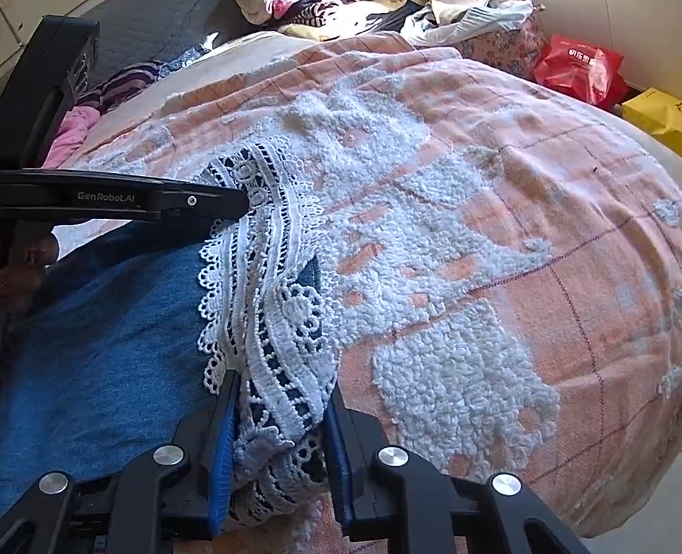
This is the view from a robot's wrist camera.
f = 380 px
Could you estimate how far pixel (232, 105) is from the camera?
Roughly 43.8 cm.
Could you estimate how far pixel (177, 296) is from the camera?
Roughly 16.8 cm.
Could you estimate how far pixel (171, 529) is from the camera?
Roughly 5.8 cm.
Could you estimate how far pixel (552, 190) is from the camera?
Roughly 16.9 cm.
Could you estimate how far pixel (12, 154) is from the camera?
Roughly 11.6 cm.
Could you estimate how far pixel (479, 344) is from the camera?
Roughly 13.5 cm.
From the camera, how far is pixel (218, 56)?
Roughly 120.0 cm.
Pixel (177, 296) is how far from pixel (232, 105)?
Roughly 35.8 cm.
